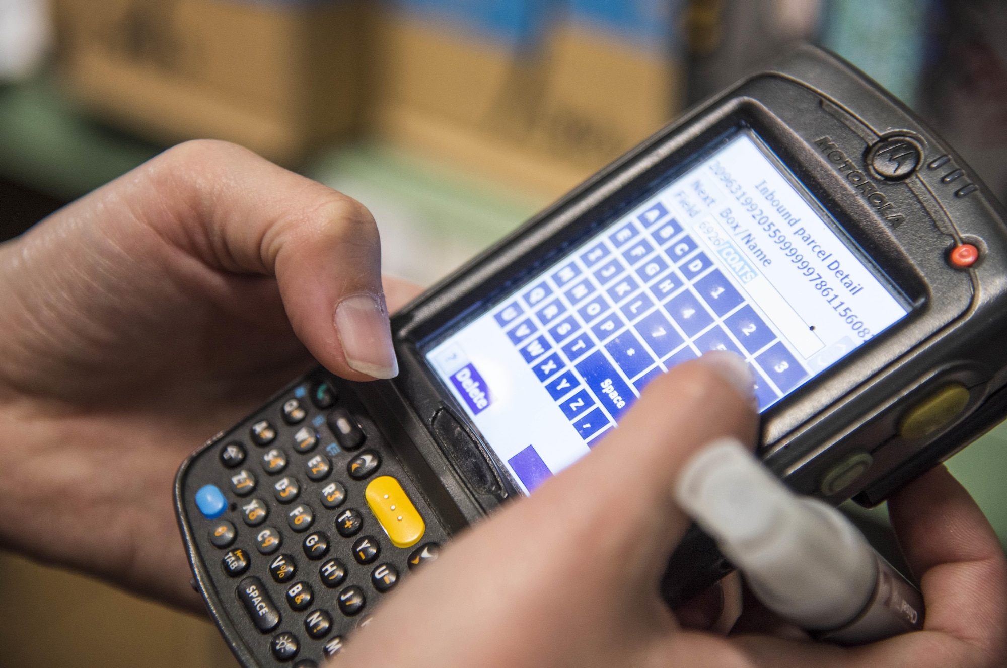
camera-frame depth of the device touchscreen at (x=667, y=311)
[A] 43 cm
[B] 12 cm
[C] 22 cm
[C] 22 cm
